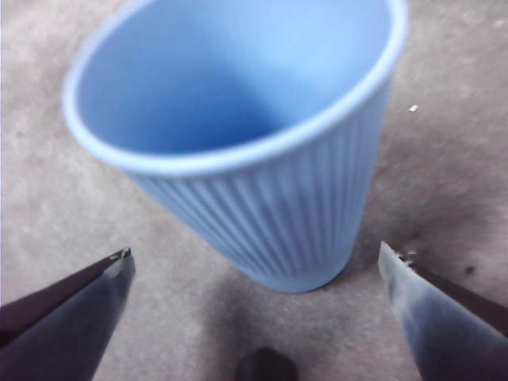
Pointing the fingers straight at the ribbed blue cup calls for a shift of 0.8 cm left and 5.1 cm up.
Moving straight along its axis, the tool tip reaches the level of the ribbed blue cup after 2.8 cm.
